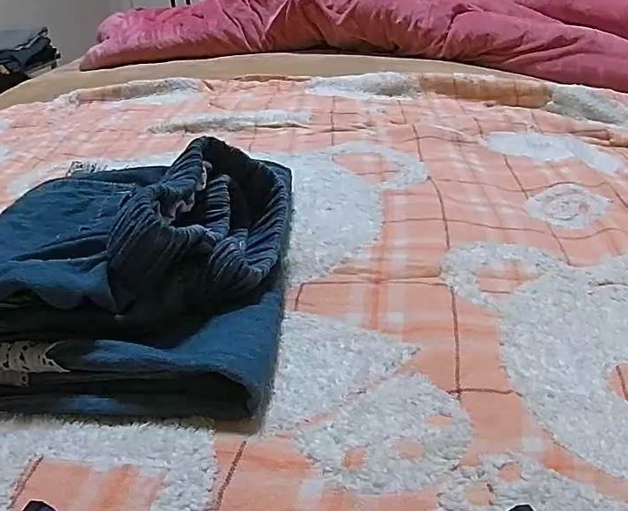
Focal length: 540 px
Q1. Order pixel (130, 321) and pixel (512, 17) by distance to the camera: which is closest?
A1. pixel (130, 321)

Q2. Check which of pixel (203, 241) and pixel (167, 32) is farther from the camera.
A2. pixel (167, 32)

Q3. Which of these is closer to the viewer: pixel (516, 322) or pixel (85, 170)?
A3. pixel (516, 322)

